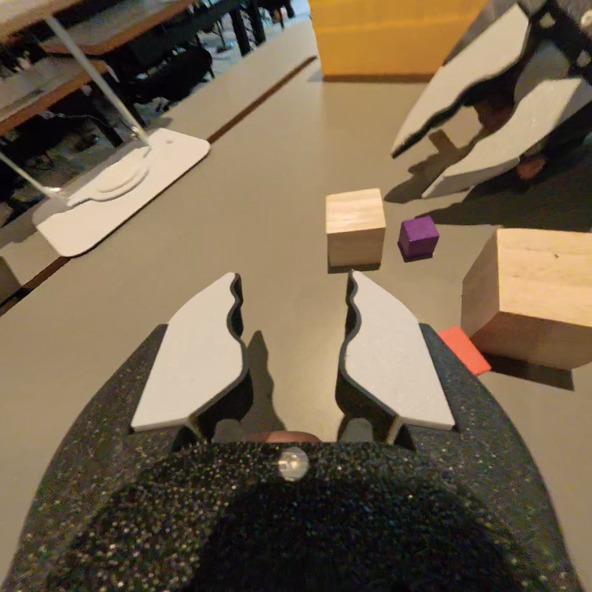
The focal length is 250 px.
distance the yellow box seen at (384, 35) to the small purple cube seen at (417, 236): 31cm
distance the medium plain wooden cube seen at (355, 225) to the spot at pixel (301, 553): 16cm
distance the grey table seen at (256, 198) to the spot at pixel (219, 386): 23cm
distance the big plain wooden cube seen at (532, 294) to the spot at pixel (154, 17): 181cm
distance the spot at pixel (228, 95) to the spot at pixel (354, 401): 51cm
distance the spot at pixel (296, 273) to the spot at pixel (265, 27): 438cm
